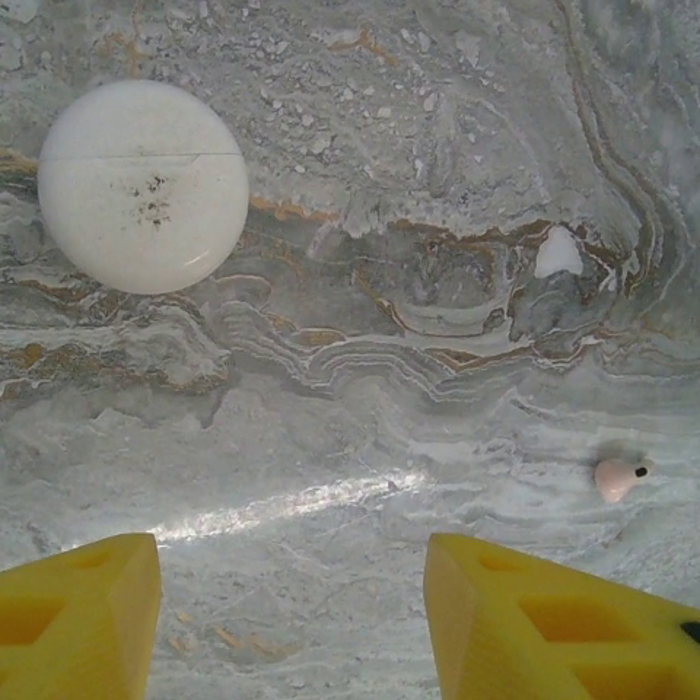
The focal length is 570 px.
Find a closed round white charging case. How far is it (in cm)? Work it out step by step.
Location: (143, 184)
Opposite edges: (143, 80), (143, 293)
Size in pixels = 293 - 80 = 213 px
Real size ≈ 4.8 cm
Depth = focal length · real size / size in pixels = 570 · 4.8 / 213 = 12.8 cm
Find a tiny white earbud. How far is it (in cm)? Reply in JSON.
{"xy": [614, 479], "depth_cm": 21.8}
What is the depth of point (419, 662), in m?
0.215
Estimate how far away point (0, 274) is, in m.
0.142
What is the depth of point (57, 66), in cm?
13.7
